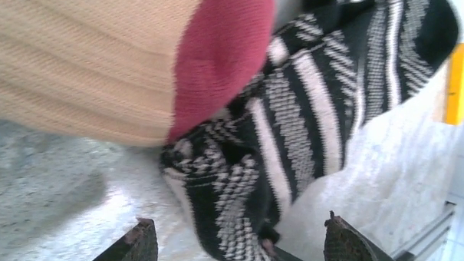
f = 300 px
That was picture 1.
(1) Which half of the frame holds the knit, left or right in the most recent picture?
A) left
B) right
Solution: B
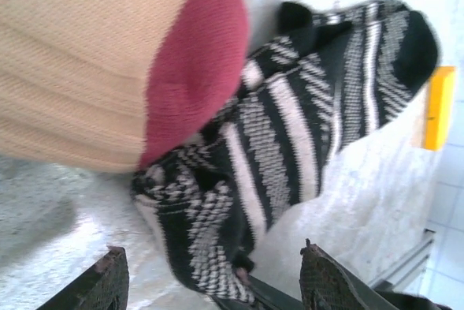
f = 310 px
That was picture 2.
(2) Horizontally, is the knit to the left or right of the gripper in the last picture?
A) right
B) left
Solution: A
